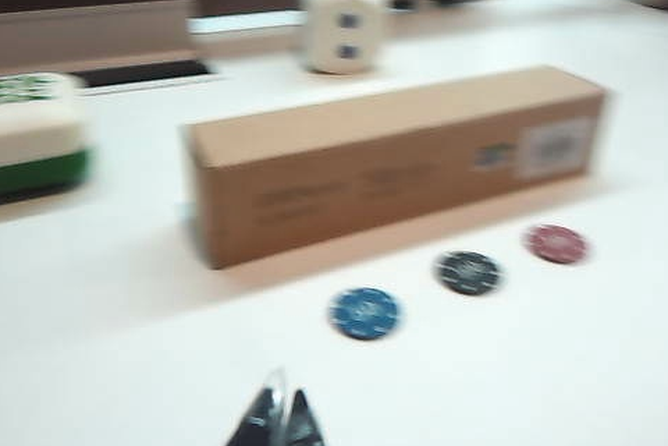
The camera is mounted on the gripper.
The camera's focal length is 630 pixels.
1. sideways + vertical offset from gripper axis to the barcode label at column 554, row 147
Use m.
Go 0.156 metres right and 0.128 metres down.
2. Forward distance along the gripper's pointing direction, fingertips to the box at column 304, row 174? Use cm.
It's 25.1 centimetres.
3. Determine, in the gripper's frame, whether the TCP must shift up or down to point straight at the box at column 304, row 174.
Shift down.
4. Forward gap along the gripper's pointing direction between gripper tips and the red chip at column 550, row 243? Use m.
0.259 metres more.
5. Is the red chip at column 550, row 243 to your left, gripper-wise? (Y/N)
N
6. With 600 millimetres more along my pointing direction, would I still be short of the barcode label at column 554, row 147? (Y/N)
N
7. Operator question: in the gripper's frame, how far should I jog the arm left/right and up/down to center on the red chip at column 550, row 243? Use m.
You'd move 0.138 metres right and 0.157 metres down.
